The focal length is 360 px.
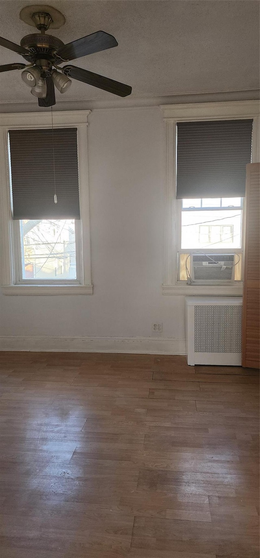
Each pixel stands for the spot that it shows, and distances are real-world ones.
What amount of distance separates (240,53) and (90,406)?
3150mm

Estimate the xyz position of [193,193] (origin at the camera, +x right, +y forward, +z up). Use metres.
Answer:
(0.69, 3.91, 0.93)

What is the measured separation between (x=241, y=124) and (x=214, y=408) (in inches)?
112

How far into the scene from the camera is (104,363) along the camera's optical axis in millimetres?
3906

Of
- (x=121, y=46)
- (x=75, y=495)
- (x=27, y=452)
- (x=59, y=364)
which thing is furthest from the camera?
(x=59, y=364)

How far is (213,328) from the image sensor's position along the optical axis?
372 centimetres

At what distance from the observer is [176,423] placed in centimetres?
269

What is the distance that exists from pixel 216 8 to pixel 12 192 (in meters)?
2.77

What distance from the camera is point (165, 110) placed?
3.82 metres

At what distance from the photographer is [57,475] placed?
7.02 feet

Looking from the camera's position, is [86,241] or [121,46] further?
[86,241]

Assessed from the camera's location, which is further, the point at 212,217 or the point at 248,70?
the point at 212,217

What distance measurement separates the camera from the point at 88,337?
4.25 metres

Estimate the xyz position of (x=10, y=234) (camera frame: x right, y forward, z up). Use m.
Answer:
(-1.42, 4.23, 0.53)

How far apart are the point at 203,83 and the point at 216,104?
33 centimetres

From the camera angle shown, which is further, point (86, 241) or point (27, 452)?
point (86, 241)

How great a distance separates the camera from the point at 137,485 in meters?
2.04

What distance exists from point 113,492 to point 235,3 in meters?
3.07

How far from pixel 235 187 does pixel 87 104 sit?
1.86 meters

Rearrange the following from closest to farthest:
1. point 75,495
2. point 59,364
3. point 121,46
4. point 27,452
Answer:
point 75,495 → point 27,452 → point 121,46 → point 59,364

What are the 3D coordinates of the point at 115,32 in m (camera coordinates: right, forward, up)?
(-0.10, 2.63, 1.81)

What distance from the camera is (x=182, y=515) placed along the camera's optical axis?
1.82m

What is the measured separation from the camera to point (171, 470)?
2168mm
